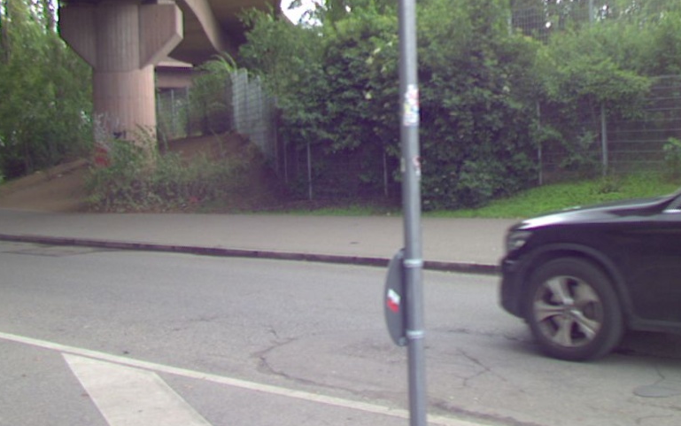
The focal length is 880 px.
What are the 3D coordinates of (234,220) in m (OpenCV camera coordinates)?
(-2.37, 0.16, 19.93)

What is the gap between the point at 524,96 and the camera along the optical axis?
18.3m

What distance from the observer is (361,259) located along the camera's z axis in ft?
41.0

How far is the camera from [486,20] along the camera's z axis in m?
18.5

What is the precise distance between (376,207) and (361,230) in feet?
12.4

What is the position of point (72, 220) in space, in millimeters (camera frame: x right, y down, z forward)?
(-6922, 161, 23126)

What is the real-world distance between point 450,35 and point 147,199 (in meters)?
9.77

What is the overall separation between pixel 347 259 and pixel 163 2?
18.5 m

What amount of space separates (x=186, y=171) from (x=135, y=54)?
13.1 ft

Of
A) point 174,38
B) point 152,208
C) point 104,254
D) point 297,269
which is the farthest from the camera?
point 174,38

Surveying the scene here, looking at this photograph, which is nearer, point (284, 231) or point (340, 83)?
point (284, 231)

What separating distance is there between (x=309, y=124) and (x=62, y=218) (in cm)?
807

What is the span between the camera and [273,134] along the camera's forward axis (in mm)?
24798

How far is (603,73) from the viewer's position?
1769 centimetres

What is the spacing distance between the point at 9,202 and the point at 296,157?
14.8 metres

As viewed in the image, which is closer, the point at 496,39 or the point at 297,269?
the point at 297,269

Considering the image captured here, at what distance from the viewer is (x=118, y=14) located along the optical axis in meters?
27.9

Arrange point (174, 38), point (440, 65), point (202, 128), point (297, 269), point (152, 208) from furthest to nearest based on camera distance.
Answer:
1. point (202, 128)
2. point (174, 38)
3. point (152, 208)
4. point (440, 65)
5. point (297, 269)

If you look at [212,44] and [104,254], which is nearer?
[104,254]

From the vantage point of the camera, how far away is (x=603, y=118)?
17721 mm

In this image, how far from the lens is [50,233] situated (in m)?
19.7

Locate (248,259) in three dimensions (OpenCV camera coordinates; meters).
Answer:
(-1.44, 0.70, 14.00)

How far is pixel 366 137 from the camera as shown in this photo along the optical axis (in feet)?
66.6
